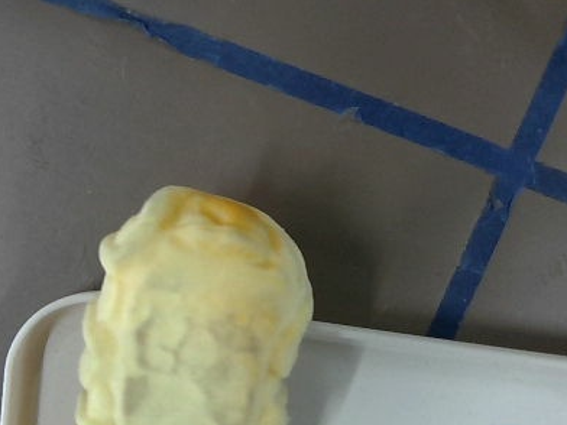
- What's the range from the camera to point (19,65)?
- Approximately 9.1 inches
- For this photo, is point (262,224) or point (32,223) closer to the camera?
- Point (262,224)
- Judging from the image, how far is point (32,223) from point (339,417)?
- Approximately 5.3 inches
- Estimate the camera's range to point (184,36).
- Approximately 9.1 inches
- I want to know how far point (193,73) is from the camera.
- Approximately 9.2 inches
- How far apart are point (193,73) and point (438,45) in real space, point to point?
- Approximately 3.4 inches
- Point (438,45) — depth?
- Approximately 9.3 inches
